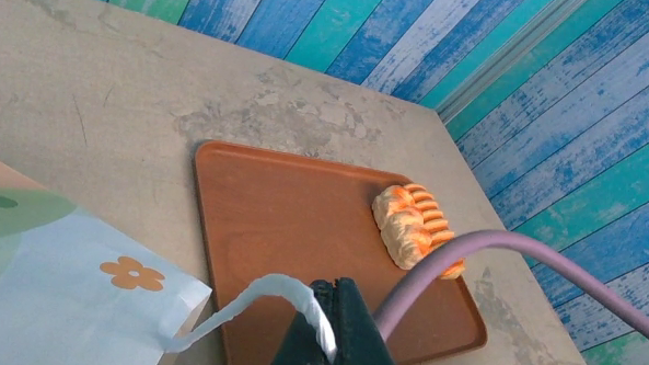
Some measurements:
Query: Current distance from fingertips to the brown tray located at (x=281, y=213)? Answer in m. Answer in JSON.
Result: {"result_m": 0.392}
